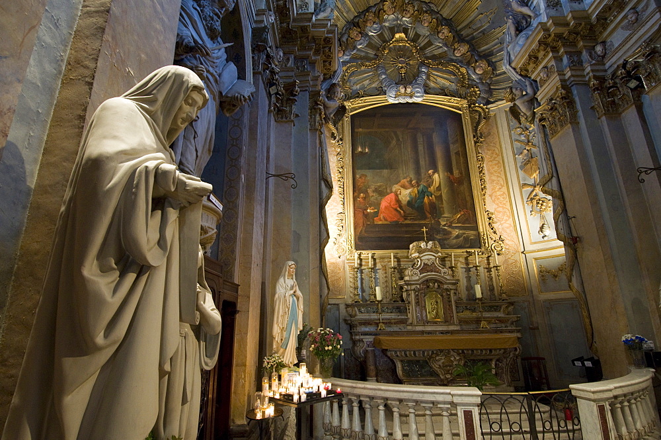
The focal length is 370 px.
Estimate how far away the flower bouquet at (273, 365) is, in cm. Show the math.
Opposite edges: (263, 368), (283, 360)
Real size ≈ 26.6 cm
Size in the image = √((283 - 263)² + (368 - 360)²) = 22 px
Distance from the camera = focal length · real size / size in the image = 370 · 26.6 / 22 = 447.4 cm
